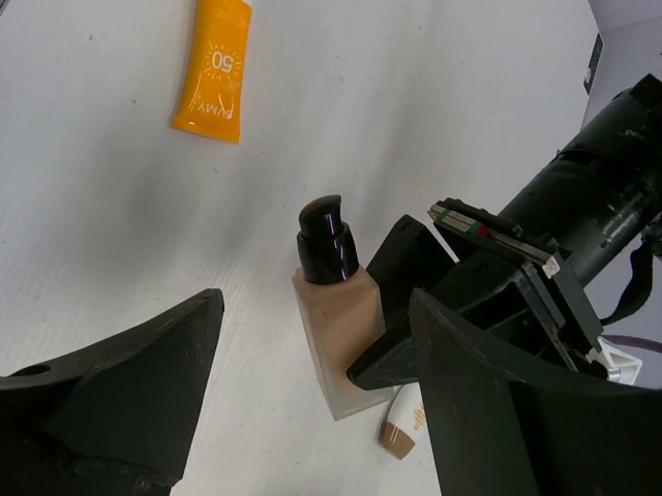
Query: If the column index for the beige foundation bottle seen at x=338, y=300 were accidentally copied from the orange tube, would it be too large or too small, with columns numbered left to right?
a. too small
b. too large
Result: a
Query: If the beige foundation bottle seen at x=338, y=300 tows the orange tube behind it, which way is the pair heading in the image, right or left?
a. left
b. right
Result: b
Query: If this photo were rotated 180 degrees, which would then sit nearer the top edge, the beige foundation bottle seen at x=338, y=300 or the orange tube?
a. the beige foundation bottle
b. the orange tube
Result: a
